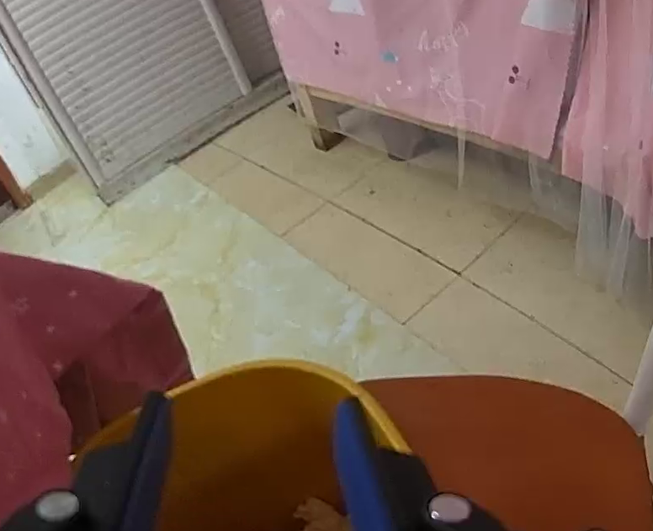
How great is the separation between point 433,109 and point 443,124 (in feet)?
0.143

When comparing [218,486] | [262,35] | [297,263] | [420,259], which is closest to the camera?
[218,486]

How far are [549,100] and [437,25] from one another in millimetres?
314

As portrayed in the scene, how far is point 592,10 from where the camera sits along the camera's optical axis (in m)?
0.752

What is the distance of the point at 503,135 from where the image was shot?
40.40 inches

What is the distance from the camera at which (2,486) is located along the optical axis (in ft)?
0.588

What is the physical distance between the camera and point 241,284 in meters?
1.355

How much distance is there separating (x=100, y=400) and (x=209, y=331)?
2.899ft

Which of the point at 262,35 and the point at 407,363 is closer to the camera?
the point at 407,363

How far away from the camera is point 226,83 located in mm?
2011

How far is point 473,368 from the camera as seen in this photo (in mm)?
991

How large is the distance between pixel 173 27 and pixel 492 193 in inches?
52.65

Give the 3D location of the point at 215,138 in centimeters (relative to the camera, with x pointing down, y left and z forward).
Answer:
(-52.8, 44.9, 205.9)

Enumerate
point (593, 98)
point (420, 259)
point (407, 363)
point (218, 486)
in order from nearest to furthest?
1. point (218, 486)
2. point (593, 98)
3. point (407, 363)
4. point (420, 259)

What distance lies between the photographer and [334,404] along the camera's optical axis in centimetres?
28.4

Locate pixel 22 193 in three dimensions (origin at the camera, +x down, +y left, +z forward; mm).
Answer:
(-369, 1454, 2179)

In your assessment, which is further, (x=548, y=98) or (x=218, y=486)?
(x=548, y=98)

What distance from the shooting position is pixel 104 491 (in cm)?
7.6

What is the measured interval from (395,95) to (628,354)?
81.1 cm

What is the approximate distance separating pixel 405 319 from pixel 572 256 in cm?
42.7

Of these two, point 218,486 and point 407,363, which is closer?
point 218,486

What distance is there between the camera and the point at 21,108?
6.683ft

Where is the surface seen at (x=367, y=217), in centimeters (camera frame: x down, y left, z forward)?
(-13.0, -11.2, 140.6)
